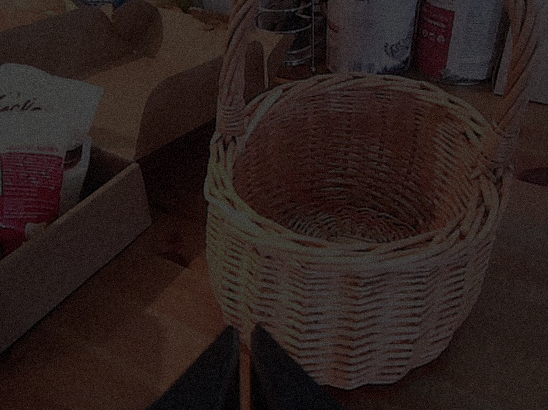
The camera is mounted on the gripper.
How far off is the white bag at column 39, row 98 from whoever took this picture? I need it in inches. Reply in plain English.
The camera is separated from the white bag at column 39, row 98 by 18.9 inches.
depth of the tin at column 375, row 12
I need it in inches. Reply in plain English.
The range from the camera to the tin at column 375, row 12 is 24.4 inches.
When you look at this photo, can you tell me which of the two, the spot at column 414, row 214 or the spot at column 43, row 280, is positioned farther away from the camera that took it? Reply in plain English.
In terms of distance to the camera, between the spot at column 414, row 214 and the spot at column 43, row 280 the larger belongs to the spot at column 414, row 214.
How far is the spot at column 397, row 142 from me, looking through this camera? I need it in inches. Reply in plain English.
The image puts the spot at column 397, row 142 at a depth of 18.0 inches.
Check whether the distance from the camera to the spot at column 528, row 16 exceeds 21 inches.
no
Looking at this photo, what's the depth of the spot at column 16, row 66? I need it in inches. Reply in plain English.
Measured from the camera, the spot at column 16, row 66 is 19.9 inches away.
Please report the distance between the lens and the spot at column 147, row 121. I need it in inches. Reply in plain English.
The image puts the spot at column 147, row 121 at a depth of 18.1 inches.
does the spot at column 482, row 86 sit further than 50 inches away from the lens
no
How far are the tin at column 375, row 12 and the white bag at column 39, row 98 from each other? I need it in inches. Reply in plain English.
Straight-line distance, the tin at column 375, row 12 to the white bag at column 39, row 98: 13.9 inches.
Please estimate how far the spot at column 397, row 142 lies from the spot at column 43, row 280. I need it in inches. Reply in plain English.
The real-world distance between the spot at column 397, row 142 and the spot at column 43, row 280 is approximately 11.2 inches.
